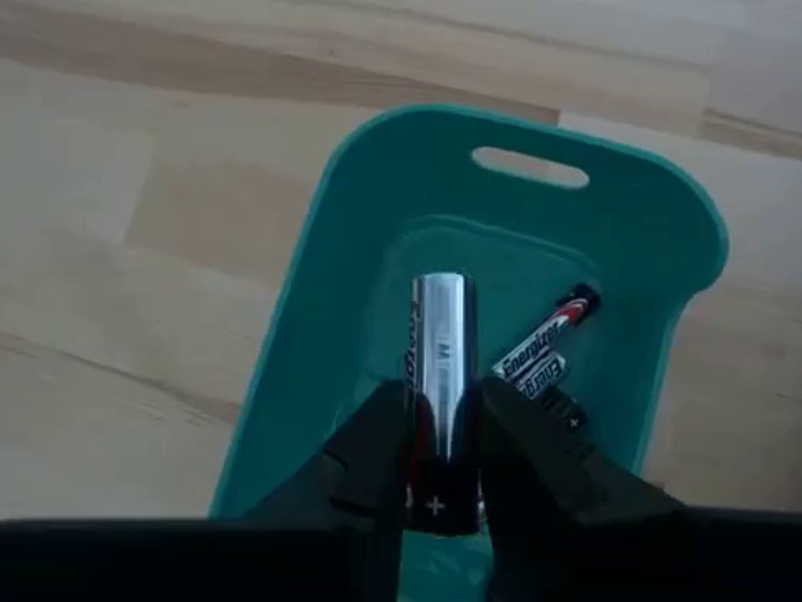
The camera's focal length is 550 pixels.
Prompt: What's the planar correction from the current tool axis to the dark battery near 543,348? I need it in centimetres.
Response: right 4.2, then down 2.0

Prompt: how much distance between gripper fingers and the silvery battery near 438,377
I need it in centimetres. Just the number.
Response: 1.3

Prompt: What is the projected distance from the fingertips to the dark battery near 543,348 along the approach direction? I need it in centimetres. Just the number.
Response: 6.5

